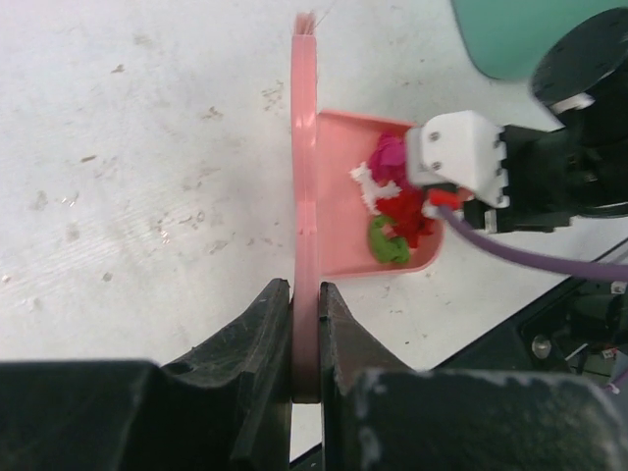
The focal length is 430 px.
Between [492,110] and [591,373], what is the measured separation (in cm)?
37.6

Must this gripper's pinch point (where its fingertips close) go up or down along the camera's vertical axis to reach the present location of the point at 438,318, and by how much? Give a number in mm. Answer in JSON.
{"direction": "down", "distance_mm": 78}

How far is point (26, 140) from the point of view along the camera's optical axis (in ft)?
1.236

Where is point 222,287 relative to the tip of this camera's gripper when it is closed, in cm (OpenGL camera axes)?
(-8.7, -3.2, -26.8)

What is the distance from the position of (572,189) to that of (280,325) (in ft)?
0.837

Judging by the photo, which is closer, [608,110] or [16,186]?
[608,110]

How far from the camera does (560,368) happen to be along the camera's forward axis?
1.768 feet

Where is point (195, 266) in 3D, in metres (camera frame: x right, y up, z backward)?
(-0.114, -0.030, -0.411)

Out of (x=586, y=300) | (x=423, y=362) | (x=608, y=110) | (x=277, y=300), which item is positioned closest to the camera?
(x=277, y=300)

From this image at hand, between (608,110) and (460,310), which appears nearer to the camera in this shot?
(608,110)

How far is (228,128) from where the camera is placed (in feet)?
1.435

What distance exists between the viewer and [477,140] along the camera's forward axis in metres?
0.278

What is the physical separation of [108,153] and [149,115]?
0.177ft

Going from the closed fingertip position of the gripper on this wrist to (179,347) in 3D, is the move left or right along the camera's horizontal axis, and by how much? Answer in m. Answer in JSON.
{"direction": "left", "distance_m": 0.124}

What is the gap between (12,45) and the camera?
38.2 centimetres

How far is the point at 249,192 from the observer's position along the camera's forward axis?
0.437 m

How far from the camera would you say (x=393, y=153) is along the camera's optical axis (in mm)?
401

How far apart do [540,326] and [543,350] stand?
3.1cm

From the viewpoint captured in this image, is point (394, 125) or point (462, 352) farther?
point (462, 352)

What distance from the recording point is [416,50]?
1.728ft

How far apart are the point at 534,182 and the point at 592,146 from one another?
2.25 inches

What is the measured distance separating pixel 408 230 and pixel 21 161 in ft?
1.164

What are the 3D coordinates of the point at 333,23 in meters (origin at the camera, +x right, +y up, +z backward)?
(0.022, 0.246, -0.493)

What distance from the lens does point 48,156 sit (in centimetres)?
38.1

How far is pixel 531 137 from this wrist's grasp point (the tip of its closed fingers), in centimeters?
24.7

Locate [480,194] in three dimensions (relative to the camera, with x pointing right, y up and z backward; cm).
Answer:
(10.9, 2.7, -27.7)

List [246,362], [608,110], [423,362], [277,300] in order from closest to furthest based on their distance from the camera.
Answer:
[246,362], [277,300], [608,110], [423,362]
